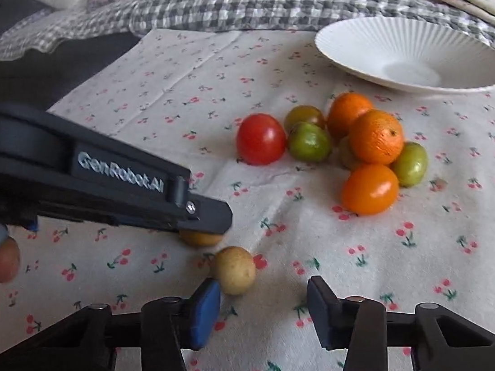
Input: To make the orange tomato at (369, 189)'s bounding box enclose the red tomato at (261, 139) as well, do you extend it on the left or right side?
Output: left
Input: What sign is the white ribbed plate at (360, 46)'s horizontal offset from centre if rightward counts as positive, positive or negative?
Output: positive
Input: Which way should the camera turn, right or left, for the orange tomato at (369, 189) to still be visible after whatever is at the centre of the current view has left the frame?
Output: right
